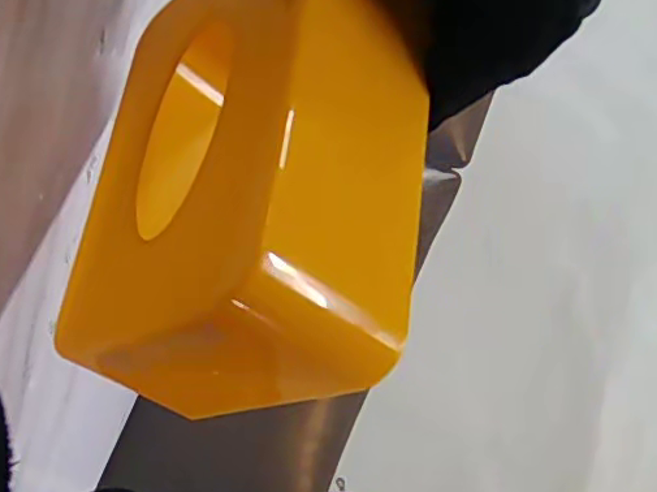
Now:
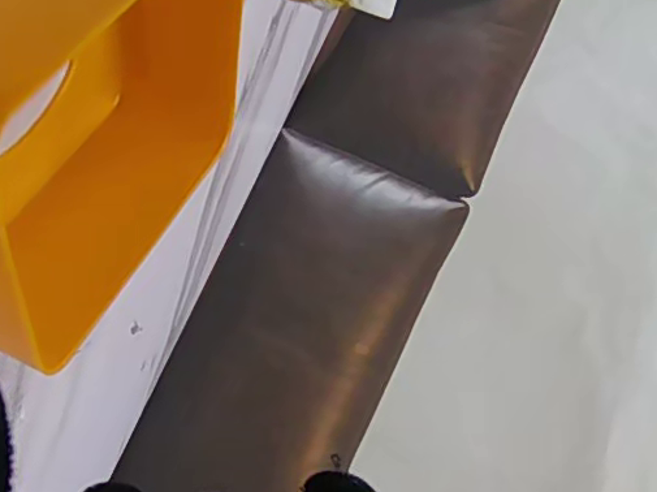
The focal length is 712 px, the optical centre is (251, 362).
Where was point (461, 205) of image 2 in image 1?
[453, 175]
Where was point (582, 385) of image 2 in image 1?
[575, 352]
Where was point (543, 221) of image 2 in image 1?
[533, 191]
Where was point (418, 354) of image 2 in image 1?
[413, 324]
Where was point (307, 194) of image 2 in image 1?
hidden
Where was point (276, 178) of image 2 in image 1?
hidden
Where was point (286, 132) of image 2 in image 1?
hidden
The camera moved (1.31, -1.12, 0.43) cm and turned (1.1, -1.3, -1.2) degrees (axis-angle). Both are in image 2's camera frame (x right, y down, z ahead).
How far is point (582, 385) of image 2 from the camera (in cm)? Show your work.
In image 1: (575, 352)
Lens distortion: small
With the camera's turn undone = (575, 352) rotated by (-1.1, 1.3, 1.2) degrees = (595, 373)
Shift in x = 595 − 582 = 13 px
Pixels from centre = 595 − 251 = 344 px
Depth = (focal length × move right − pixels from centre × move ahead) ÷ shift = (712 × 1.31 − 344 × 0.43) ÷ 13 = (932.72 − 147.92) ÷ 13 = 784.8 ÷ 13 = 60.4 cm
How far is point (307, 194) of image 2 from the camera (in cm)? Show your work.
In image 1: hidden, so can't triangulate
Depth by eye ≈ 66.4 cm
